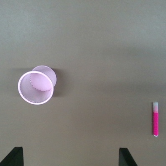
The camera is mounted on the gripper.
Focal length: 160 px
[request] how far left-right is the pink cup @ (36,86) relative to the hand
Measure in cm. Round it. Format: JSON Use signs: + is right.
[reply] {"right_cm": -13}
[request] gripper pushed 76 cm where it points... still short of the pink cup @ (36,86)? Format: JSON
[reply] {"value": false}
